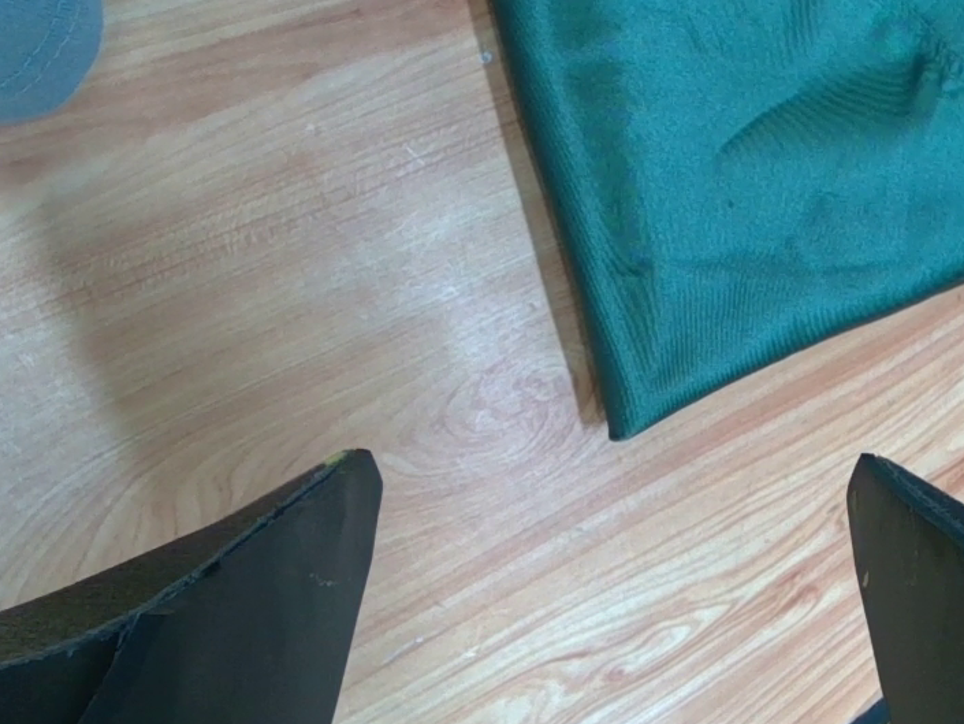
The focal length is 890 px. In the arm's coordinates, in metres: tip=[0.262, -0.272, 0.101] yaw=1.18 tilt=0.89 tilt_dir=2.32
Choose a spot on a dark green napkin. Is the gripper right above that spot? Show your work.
Dark green napkin: pixel (874, 70)
Where the gripper would land: (448, 406)
Error right in the image ≈ 0.138 m
Error up in the image ≈ 0.101 m
Image right, in the arm's axes = (cos(yaw), sin(yaw)) = (cos(1.18), sin(1.18)) = (0.381, 0.925)
Image up, in the arm's axes = (-sin(yaw), cos(yaw)) = (-0.925, 0.381)
Move = error right * image right + error up * image up = 0.138 * (0.381, 0.925) + 0.101 * (-0.925, 0.381) = (-0.041, 0.166) m
New position = tip + move = (0.262, -0.272) + (-0.041, 0.166) = (0.221, -0.106) m
Distance to move = sqrt((-0.041)^2 + 0.166^2) = 0.171 m
Lined up (within 0.02 m)? 0.171 >= 0.02, so no
